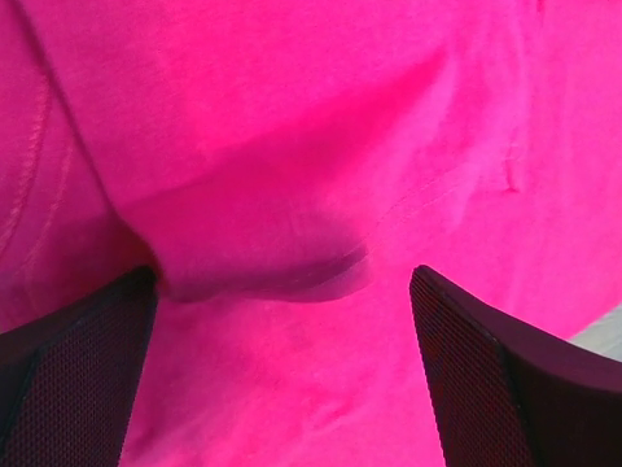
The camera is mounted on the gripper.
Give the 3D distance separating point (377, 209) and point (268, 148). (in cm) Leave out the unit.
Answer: 4.3
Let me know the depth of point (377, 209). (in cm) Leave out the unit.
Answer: 17.6
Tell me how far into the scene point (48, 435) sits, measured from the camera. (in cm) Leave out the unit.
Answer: 8.9
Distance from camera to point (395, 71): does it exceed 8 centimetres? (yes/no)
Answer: yes
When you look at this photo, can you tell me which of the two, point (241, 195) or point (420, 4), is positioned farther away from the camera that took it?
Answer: point (420, 4)
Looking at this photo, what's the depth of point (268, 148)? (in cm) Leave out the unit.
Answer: 16.2
